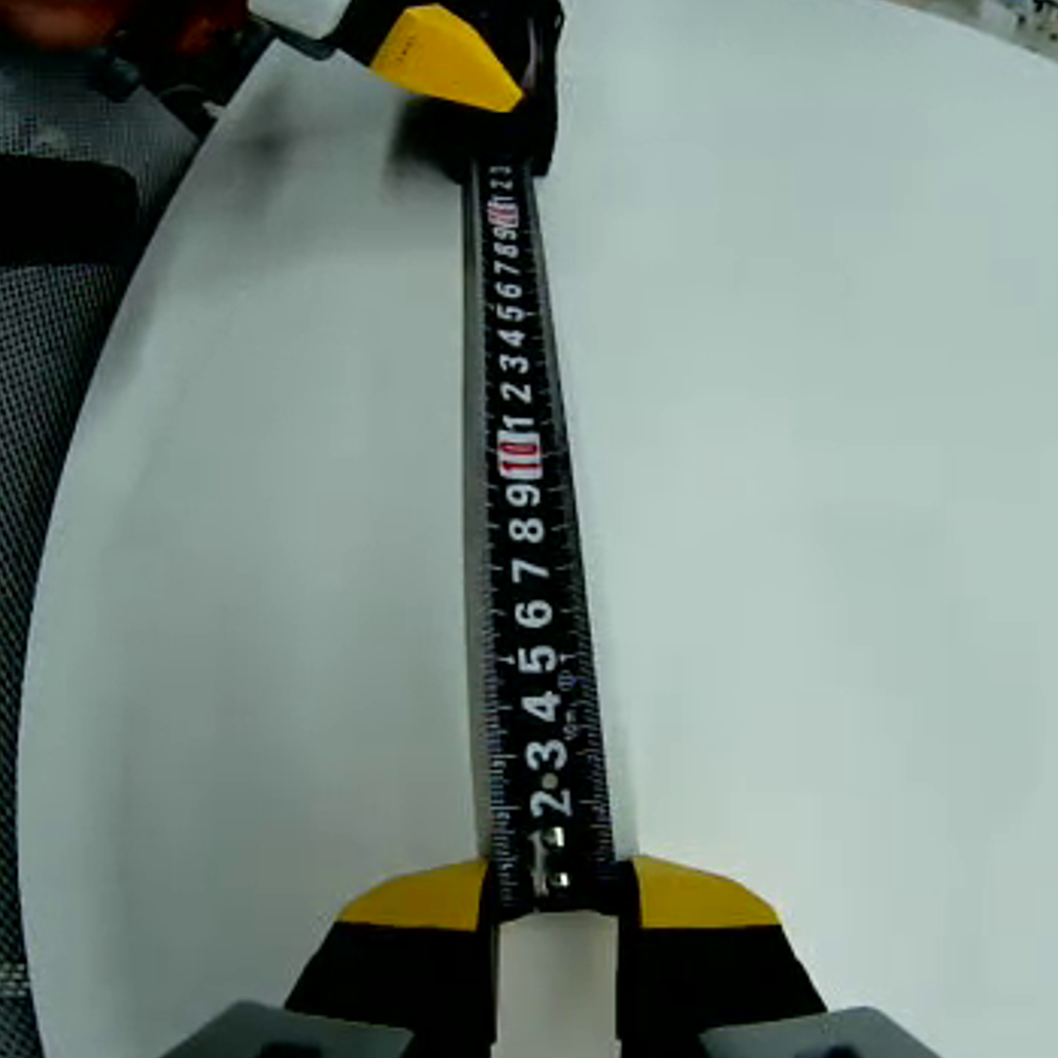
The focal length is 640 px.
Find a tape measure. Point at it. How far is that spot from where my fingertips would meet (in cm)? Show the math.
Where the fingertips would meet: at (577, 836), depth ≈ 12.5 cm
Tape measure: at (541, 759), depth ≈ 11.4 cm
Ahead = object depth − fingertip depth = 11.4 − 12.5 = -1.1 cm
Right of the fingertips ≈ -0.7 cm
Down from the fingertips ≈ -2.2 cm
Straight-line distance = √(ahead² + right² + down²) = √((-1.1)² + (-0.7)² + (-2.2)²) = 2.6 cm
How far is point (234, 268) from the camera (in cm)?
20.5
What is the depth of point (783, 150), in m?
0.229
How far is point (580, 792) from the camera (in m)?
0.112
